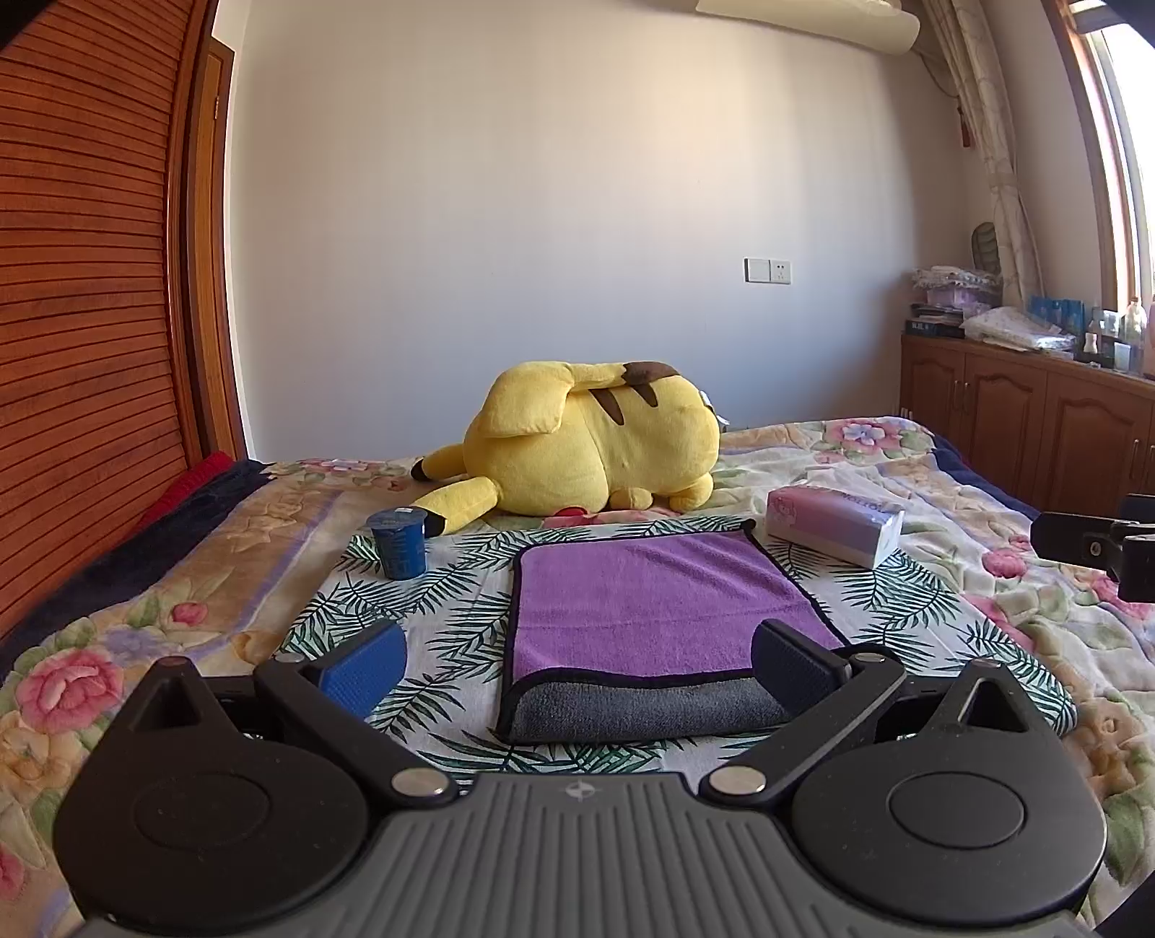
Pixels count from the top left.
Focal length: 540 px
The distance from the camera to the purple towel @ (650, 600) is 19 inches.
End to end, the blue cup @ (398, 540) spans about 3 inches.
Between the pink tissue pack @ (837, 522) and the leaf-print cloth @ (462, 621), the object deeper in the scene is the pink tissue pack.
Relative to the camera, the yellow plush toy @ (600, 448) sits at a depth of 29 inches.
